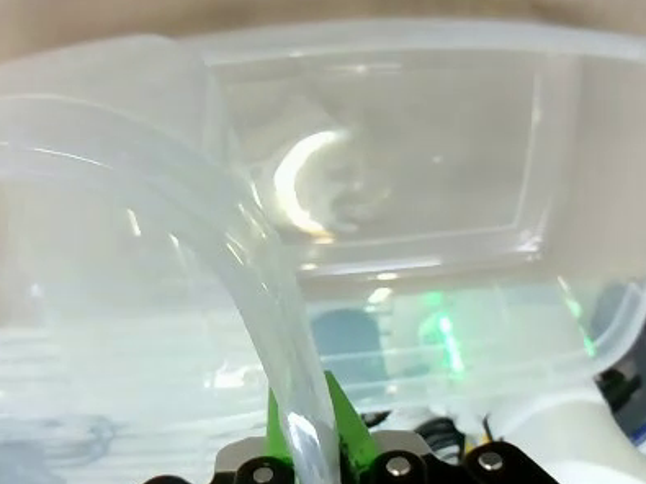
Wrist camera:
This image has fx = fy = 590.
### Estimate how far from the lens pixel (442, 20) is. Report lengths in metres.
0.306 m

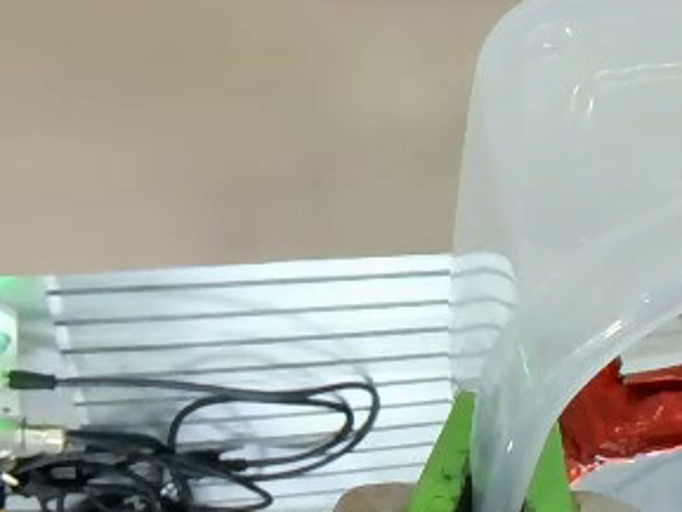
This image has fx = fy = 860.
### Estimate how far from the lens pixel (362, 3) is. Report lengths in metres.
0.333 m

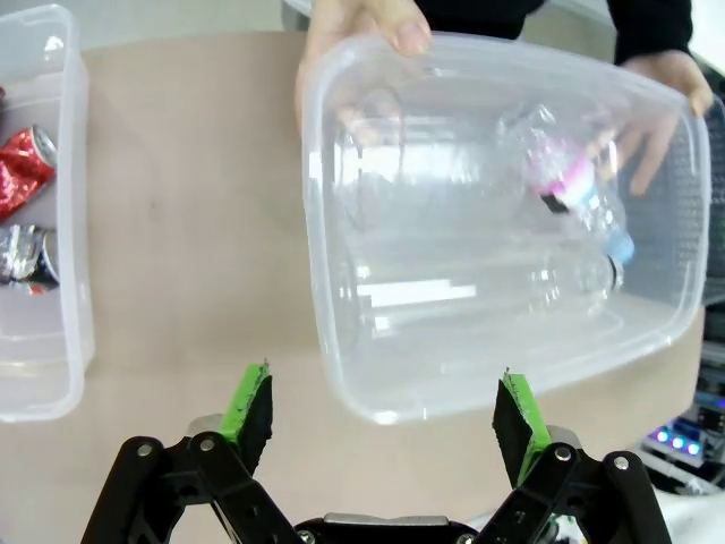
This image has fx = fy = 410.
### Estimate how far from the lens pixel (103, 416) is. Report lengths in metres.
0.328 m

